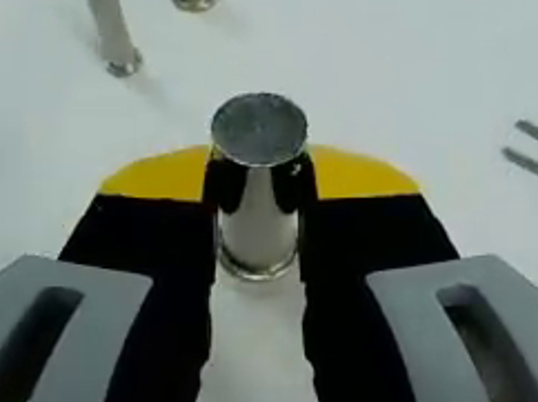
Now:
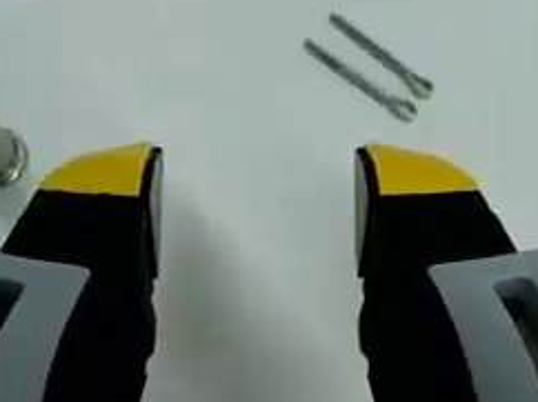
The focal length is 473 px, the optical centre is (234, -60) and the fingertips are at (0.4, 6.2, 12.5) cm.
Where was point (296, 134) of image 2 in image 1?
[512, 232]
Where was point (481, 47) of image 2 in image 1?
out of view
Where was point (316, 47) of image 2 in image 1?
[515, 153]
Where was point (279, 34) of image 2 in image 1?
[469, 142]
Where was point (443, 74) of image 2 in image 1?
out of view
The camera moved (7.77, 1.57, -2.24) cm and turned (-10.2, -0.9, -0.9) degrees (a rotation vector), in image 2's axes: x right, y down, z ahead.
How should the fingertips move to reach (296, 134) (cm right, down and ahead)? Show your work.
Match in image 1: (512, 232)
Lens distortion: too large to triangulate
Depth by eye: about 15.6 cm
Right of the camera: about 2.2 cm
Down from the camera: about 6.8 cm
Offset = (right, down, depth) - fingertips = (2.2, 6.8, 15.6) - (0.4, 6.2, 12.5) = (1.8, 0.6, 3.1) cm
Between the fingers? no
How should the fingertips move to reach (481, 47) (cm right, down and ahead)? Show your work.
Match in image 1: out of view, so can't triangulate
Depth by eye: about 17.3 cm
Right of the camera: about 10.2 cm
Down from the camera: about 4.4 cm
Offset = (right, down, depth) - fingertips = (10.2, 4.4, 17.3) - (0.4, 6.2, 12.5) = (9.8, -1.8, 4.8) cm
Between the fingers? no
